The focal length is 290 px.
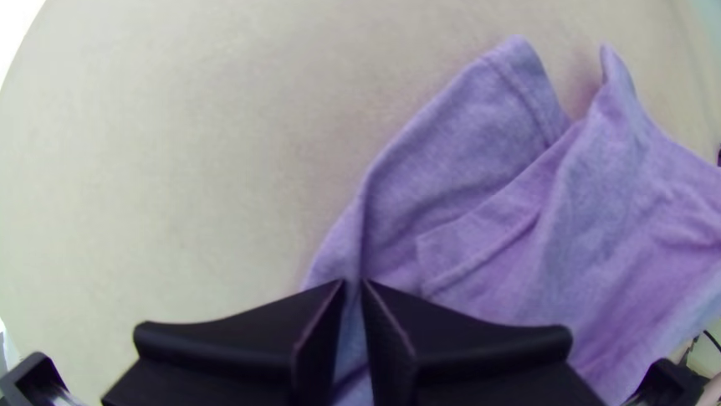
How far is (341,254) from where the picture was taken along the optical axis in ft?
0.364

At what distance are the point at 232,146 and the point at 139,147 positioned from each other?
57 millimetres

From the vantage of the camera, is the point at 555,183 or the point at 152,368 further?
the point at 555,183

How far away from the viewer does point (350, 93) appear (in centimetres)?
11.8

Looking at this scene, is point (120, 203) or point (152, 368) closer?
point (152, 368)

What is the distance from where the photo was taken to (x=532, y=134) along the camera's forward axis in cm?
10.9

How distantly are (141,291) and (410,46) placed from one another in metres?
0.192

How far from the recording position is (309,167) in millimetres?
122

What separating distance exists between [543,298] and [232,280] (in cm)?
14.1

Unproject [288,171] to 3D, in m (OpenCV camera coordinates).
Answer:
(-0.031, -0.014, 0.121)

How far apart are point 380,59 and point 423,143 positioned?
43 mm

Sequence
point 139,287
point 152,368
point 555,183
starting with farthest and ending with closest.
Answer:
point 139,287 → point 555,183 → point 152,368

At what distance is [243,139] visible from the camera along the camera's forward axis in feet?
0.388

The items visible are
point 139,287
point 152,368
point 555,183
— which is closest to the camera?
point 152,368

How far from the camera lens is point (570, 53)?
0.120 metres

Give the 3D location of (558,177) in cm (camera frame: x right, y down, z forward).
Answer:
(8.4, -1.1, 10.1)

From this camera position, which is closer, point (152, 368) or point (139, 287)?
point (152, 368)

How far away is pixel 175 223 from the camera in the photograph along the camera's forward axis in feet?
0.397

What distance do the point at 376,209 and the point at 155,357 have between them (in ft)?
0.296

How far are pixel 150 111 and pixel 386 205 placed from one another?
4.93 inches

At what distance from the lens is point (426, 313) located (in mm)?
63

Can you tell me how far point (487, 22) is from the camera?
0.116 meters

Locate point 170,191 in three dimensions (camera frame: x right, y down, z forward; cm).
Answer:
(-9.3, -0.6, 11.9)
